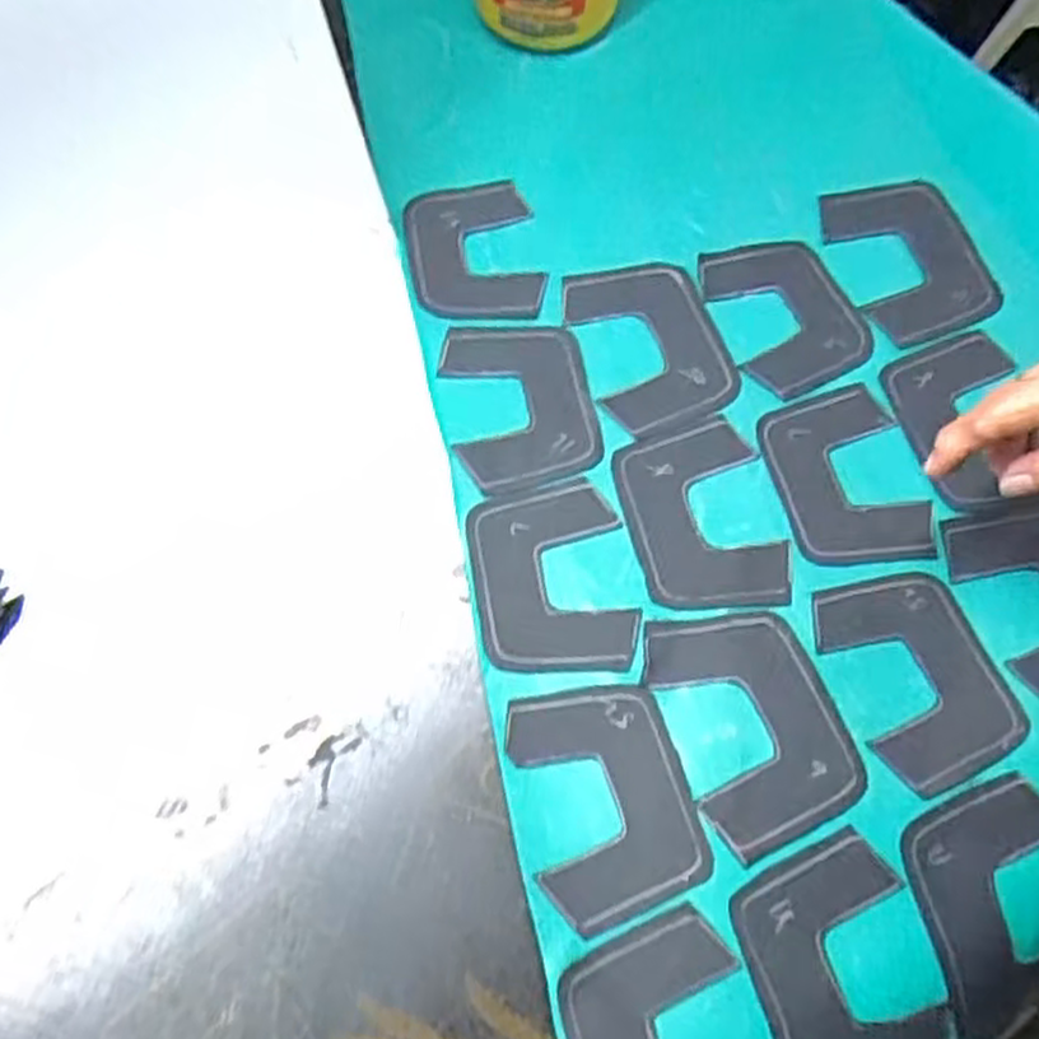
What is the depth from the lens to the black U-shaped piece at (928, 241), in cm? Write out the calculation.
Edges: (871, 188), (947, 334)
Physical span across the view ≈ 9.8 cm
Apparent span = sqrt((947 - 871)^2 + (334 - 188)^2) = 165 px
Focal length ≈ 960 px
Depth = focal length * physical span / apparent span = 960 * 9.8 / 165 = 57.0 cm
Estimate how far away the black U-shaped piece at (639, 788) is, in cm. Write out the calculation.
Edges: (559, 694), (633, 917)
Physical span across the view ≈ 10.7 cm
Apparent span = sqrt((633 - 559)^2 + (917 - 694)^2) = 235 px
Depth = focal length * physical span / apparent span = 960 * 10.7 / 235 = 43.7 cm
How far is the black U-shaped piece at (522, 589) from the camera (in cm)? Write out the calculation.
Edges: (576, 484), (574, 670)
Physical span across the view ≈ 9.3 cm
Apparent span = sqrt((576 - 574)^2 + (670 - 484)^2) = 186 px
Depth = focal length * physical span / apparent span = 960 * 9.3 / 186 = 48.0 cm
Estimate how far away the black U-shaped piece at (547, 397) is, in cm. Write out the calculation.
Edges: (453, 447), (602, 446)
Physical span across the view ≈ 8.2 cm
Apparent span = sqrt((602 - 453)^2 + (447 - 446)^2) = 149 px
Depth = focal length * physical span / apparent span = 960 * 8.2 / 149 = 52.8 cm
